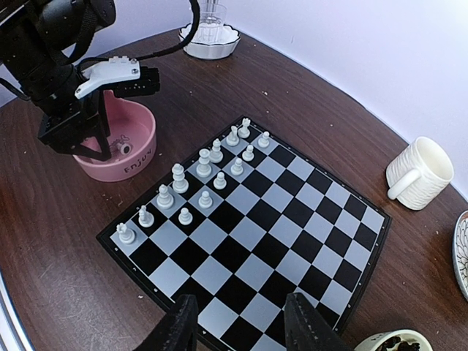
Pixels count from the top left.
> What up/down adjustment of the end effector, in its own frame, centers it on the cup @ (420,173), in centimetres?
down by 3.1
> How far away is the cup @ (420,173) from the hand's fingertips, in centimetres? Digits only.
33.7
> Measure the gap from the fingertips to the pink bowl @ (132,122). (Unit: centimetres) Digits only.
34.0
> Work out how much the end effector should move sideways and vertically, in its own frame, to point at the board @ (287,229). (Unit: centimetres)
right by 5.6 / down by 8.8
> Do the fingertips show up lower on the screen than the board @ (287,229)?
yes
